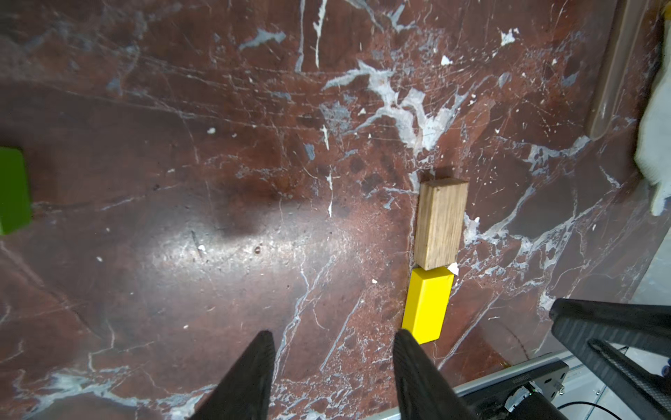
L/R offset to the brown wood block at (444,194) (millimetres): 73 right
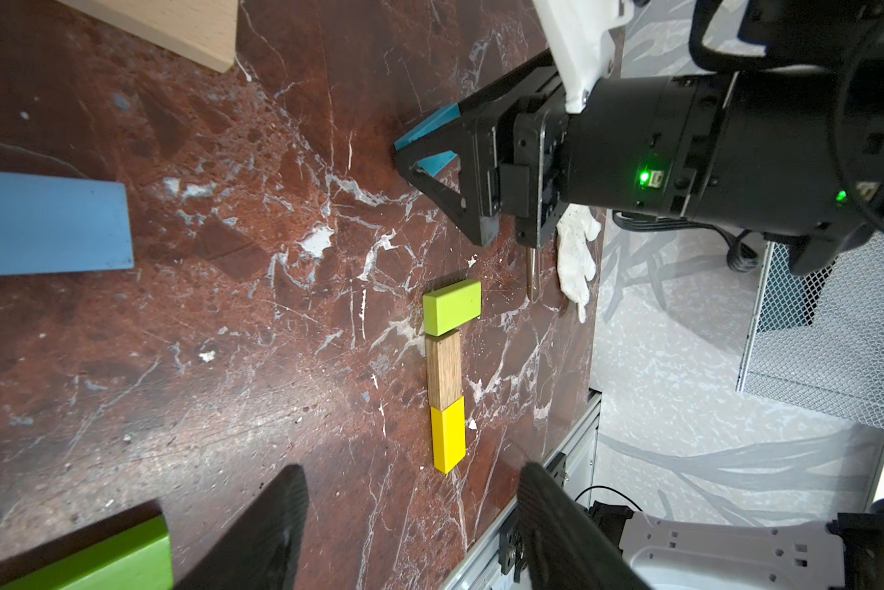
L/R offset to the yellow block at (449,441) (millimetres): 33 right
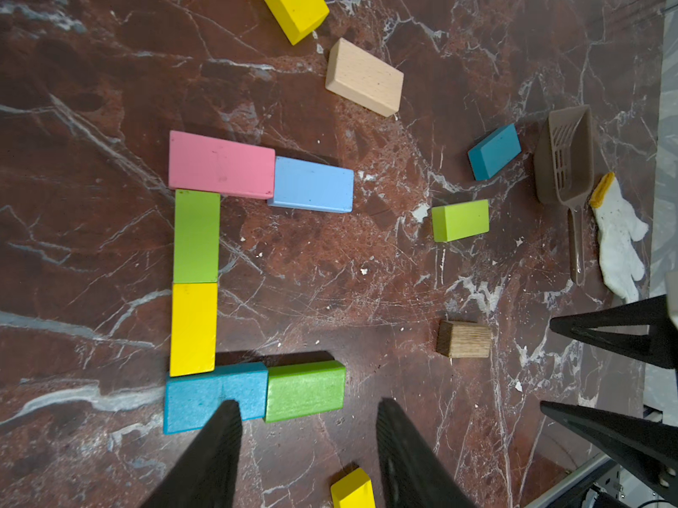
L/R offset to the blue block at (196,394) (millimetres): 66 left
